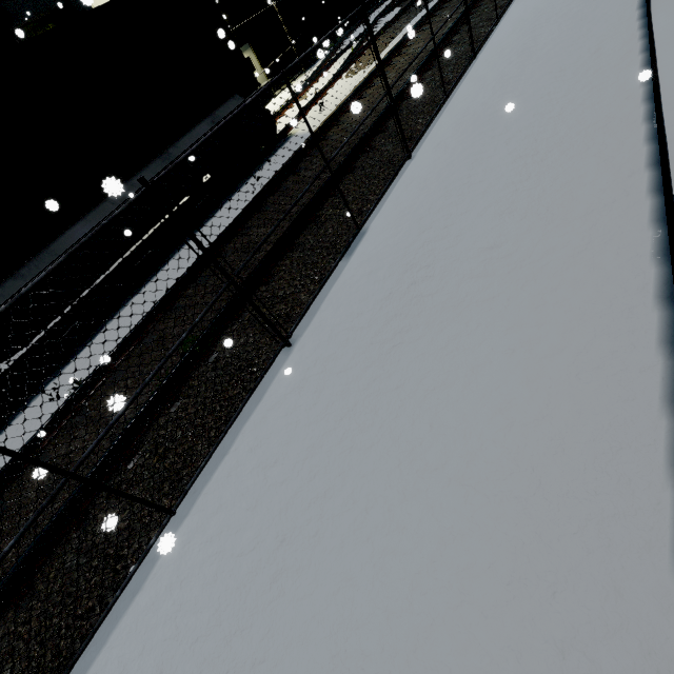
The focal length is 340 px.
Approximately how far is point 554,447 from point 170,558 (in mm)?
3333

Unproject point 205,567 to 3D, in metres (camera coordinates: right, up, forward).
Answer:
(-1.13, -1.99, 2.91)

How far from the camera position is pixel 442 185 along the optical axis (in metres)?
4.80

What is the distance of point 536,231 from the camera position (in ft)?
12.8

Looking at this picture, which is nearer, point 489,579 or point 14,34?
point 489,579

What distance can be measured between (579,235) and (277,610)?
14.8 ft

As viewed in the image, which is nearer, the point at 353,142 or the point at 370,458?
the point at 370,458

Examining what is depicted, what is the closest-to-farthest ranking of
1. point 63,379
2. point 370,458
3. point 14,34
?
point 370,458, point 63,379, point 14,34

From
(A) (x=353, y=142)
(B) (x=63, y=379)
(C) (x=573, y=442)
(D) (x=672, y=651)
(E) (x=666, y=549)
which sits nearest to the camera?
(D) (x=672, y=651)

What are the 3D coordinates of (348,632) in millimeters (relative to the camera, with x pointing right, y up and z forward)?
(76, -2041, 2328)

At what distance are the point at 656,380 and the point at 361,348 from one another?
250 centimetres

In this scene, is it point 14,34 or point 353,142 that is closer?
point 353,142

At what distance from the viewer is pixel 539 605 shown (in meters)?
2.00

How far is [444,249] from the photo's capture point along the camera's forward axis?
4.12 meters

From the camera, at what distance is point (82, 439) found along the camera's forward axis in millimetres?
4672

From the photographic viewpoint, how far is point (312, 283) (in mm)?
4668

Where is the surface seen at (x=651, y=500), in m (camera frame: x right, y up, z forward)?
(1.91, -1.00, 2.05)

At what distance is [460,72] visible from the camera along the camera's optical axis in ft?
24.2

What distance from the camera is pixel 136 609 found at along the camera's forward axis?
2.84m

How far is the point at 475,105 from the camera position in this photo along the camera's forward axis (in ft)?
19.7

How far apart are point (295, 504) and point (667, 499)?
2.64 metres

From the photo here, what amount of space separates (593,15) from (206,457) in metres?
10.9

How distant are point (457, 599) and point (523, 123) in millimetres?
6269
